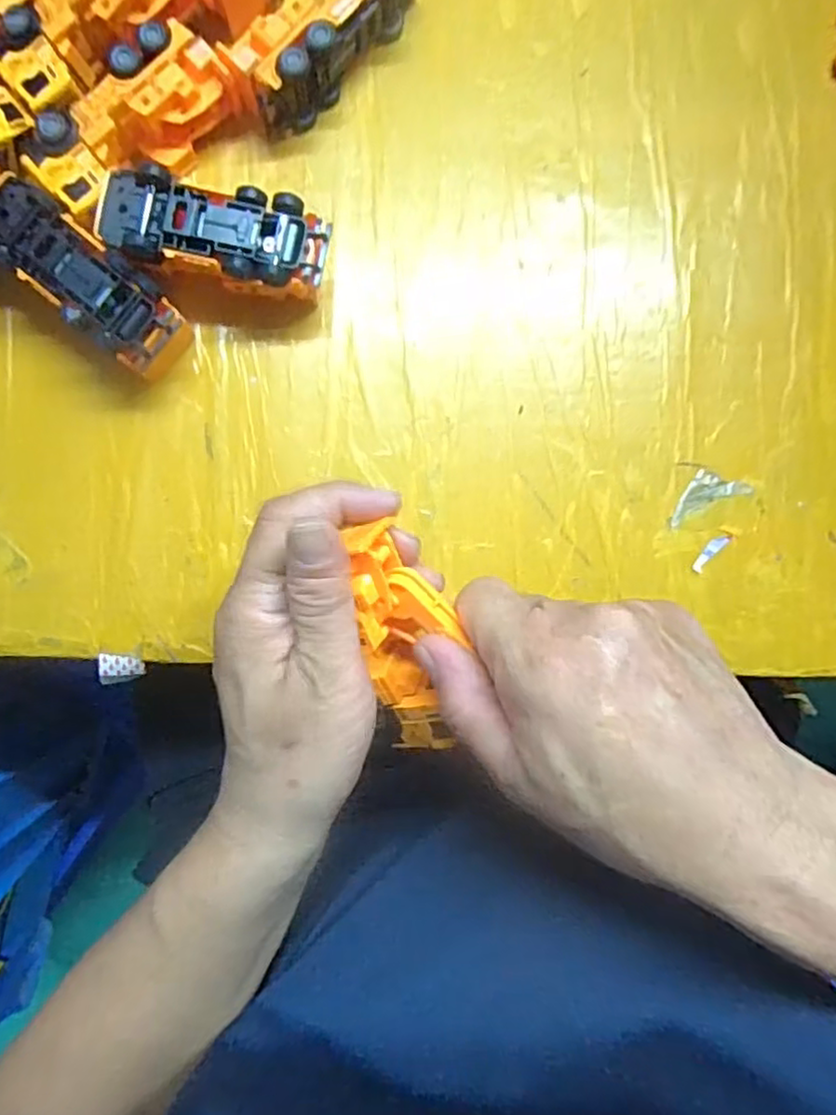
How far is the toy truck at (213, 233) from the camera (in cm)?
32.3
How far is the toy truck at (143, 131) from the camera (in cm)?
32.4
